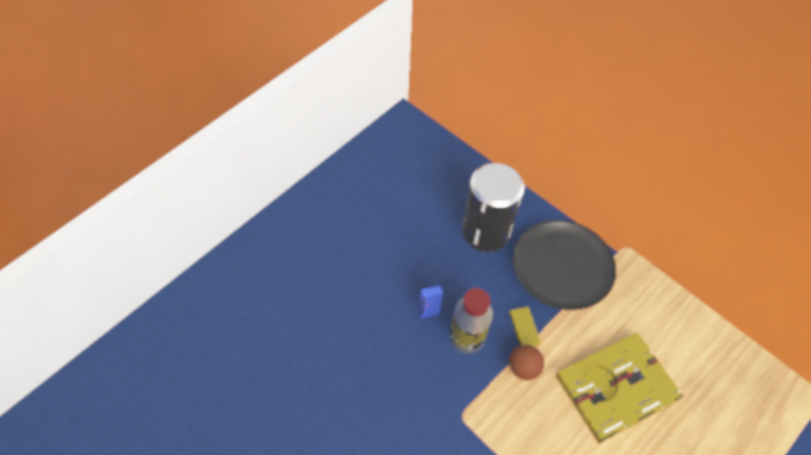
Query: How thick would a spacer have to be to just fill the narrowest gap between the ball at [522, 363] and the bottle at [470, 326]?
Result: Roughly 3.6 cm
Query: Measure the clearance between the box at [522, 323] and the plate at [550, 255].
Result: Roughly 1.4 cm
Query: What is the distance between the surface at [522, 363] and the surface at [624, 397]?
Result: Roughly 12.8 cm
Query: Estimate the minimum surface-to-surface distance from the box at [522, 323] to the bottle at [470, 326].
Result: Roughly 4.0 cm
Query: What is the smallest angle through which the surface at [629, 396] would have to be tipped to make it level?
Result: Roughly 0°
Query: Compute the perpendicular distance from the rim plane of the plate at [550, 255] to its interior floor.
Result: Roughly 0.9 cm
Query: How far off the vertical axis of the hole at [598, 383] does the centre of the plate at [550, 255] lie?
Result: Roughly 16.7 cm
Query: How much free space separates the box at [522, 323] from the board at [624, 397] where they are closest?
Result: Roughly 4.2 cm
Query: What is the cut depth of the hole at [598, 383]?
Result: Roughly 0.8 cm
